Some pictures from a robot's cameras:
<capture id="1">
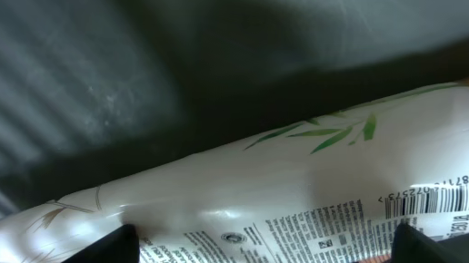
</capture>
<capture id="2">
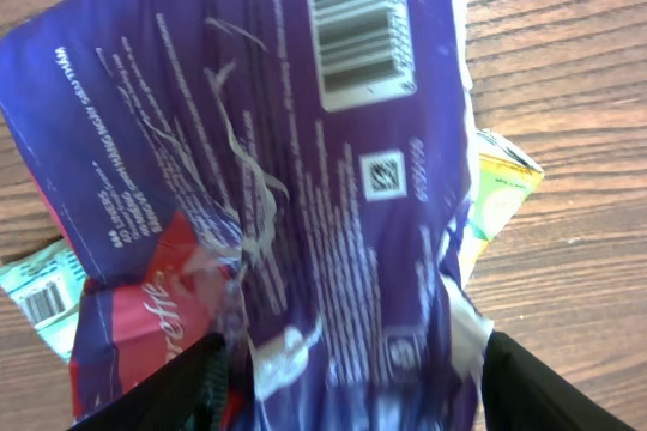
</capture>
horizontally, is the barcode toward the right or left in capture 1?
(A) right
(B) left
(A) right
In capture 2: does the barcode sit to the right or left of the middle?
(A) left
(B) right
(A) left
